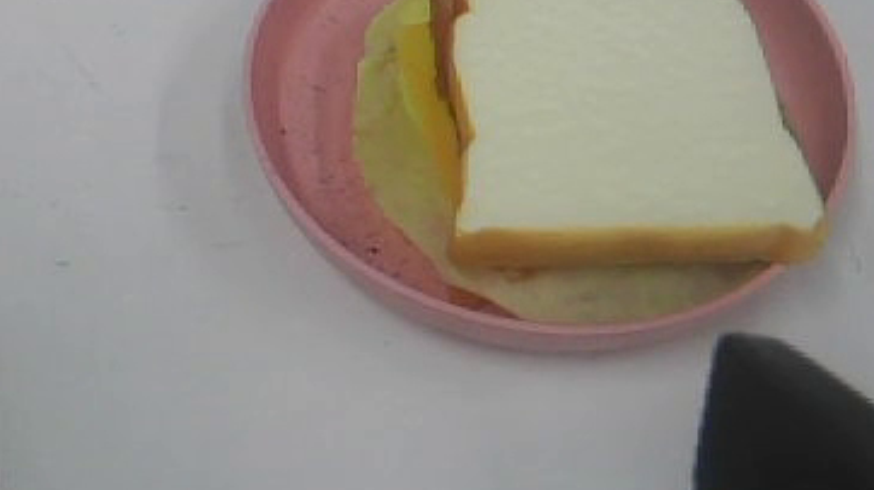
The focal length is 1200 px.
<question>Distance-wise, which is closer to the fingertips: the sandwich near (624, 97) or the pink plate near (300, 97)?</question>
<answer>The sandwich is the nearer one.</answer>
